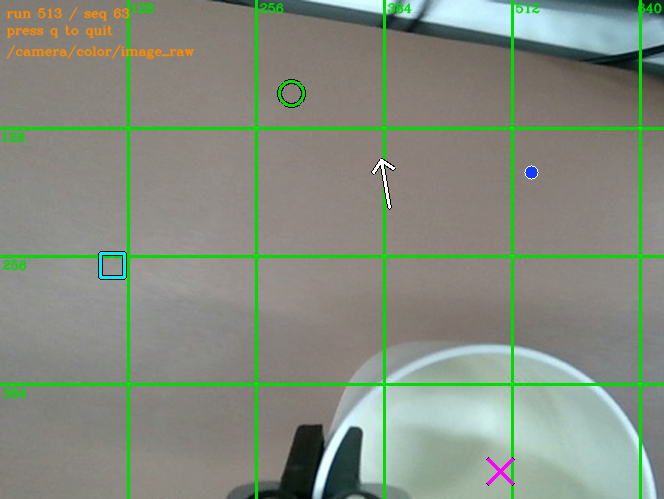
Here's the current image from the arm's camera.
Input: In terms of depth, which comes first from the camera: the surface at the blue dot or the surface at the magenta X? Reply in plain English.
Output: Depth-wise, of the surface at the blue dot and the surface at the magenta X, the nearer is the surface at the magenta X.
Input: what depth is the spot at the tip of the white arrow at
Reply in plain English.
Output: The depth of the spot at the tip of the white arrow is 0.303 meters.
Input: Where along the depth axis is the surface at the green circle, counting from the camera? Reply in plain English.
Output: The surface at the green circle has a depth from the camera of 0.308 meters.
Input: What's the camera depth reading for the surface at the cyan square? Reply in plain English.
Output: The z-distance from the camera to the surface at the cyan square is 0.299 meters.
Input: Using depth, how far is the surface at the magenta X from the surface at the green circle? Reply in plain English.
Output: Measured point to point, the surface at the magenta X and the surface at the green circle are 0.213 meters apart.
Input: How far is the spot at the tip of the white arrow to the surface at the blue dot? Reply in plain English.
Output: The spot at the tip of the white arrow and the surface at the blue dot sit about 0.080 meters from each other.
